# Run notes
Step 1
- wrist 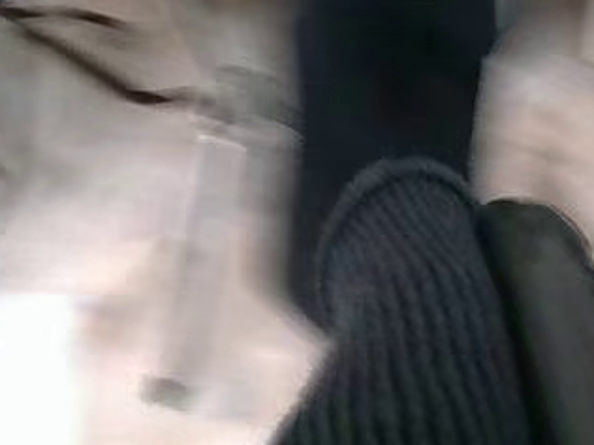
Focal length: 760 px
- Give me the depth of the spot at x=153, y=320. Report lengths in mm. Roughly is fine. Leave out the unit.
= 1007
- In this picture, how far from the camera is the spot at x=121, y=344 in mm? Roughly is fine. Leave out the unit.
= 990
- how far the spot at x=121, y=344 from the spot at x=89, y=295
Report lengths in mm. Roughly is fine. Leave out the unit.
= 107
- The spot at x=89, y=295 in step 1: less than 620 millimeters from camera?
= no
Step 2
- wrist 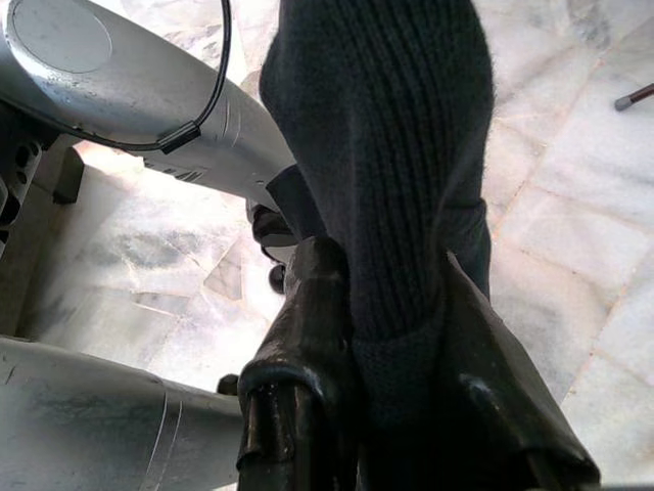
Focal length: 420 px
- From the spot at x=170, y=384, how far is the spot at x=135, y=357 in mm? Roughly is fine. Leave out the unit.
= 654
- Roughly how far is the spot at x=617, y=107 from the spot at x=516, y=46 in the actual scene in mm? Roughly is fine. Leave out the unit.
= 277
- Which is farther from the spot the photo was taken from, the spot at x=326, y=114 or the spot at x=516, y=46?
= spot at x=516, y=46
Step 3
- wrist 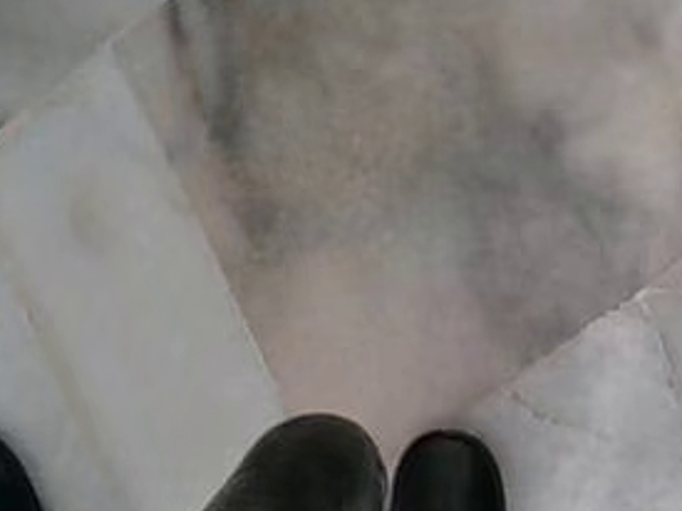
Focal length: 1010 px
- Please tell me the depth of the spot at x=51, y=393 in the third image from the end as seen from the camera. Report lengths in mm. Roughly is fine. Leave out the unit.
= 964
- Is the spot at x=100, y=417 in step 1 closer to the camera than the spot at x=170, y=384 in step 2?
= no
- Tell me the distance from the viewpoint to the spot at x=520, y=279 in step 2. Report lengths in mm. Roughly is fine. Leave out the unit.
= 790
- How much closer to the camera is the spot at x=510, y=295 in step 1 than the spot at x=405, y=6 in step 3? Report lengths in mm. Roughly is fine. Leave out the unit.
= 533
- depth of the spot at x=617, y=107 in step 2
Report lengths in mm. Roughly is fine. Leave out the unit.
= 886
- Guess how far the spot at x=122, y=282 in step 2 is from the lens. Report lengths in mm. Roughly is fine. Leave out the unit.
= 925
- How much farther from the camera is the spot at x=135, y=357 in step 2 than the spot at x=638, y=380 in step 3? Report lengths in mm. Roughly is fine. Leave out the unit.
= 294
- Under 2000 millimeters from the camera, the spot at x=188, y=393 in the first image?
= yes
